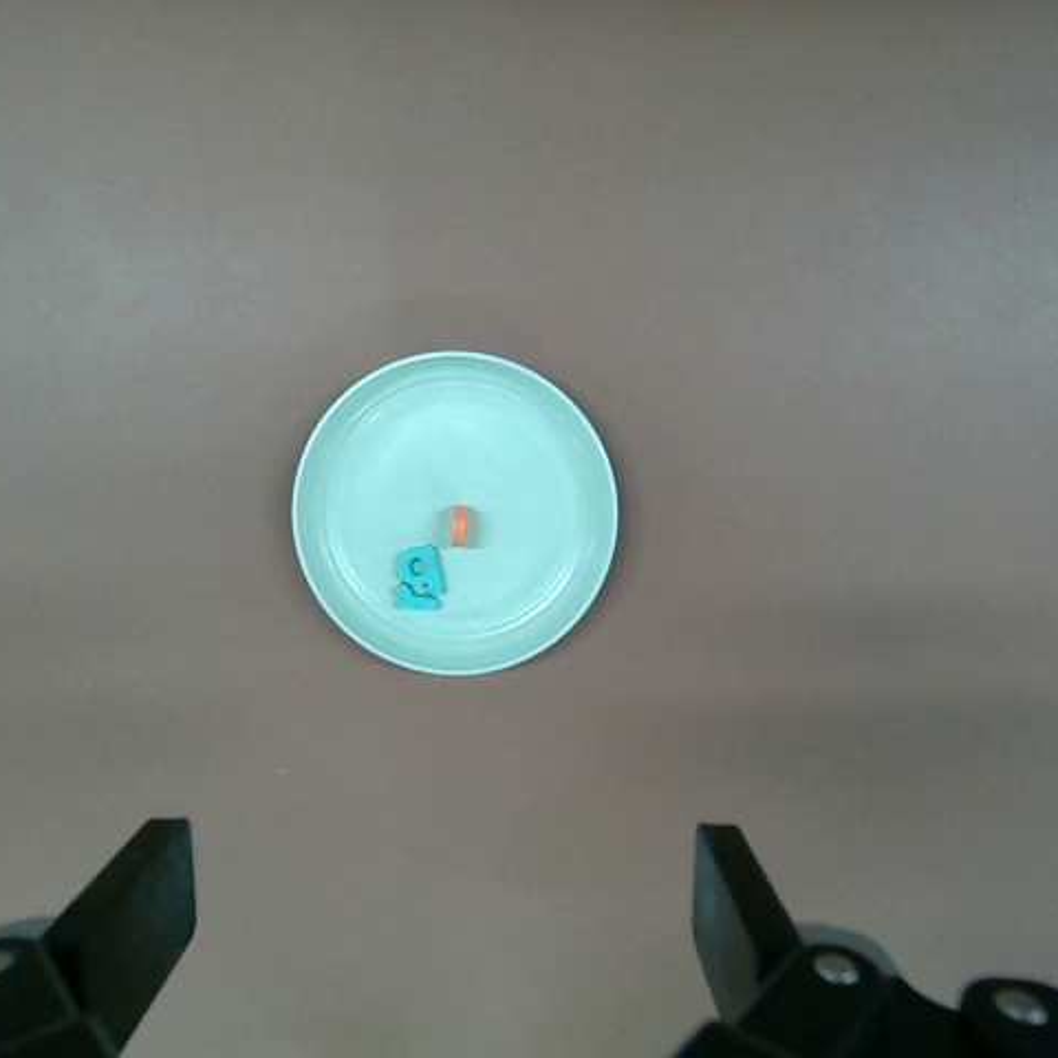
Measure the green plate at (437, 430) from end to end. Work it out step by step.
Physical span ~ 19.8 cm
Edge pixels: (294, 513), (618, 513)
Apparent span = 618 - 294 = 324 px
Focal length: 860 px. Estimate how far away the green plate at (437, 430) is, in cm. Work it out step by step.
Depth = focal length * physical span / apparent span = 860 * 19.8 / 324 = 52.6 cm
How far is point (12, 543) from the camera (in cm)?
55.3
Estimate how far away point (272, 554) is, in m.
0.55
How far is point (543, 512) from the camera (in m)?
0.54
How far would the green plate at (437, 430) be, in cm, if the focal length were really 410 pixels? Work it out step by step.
Depth = focal length * physical span / apparent span = 410 * 19.8 / 324 = 25.1 cm
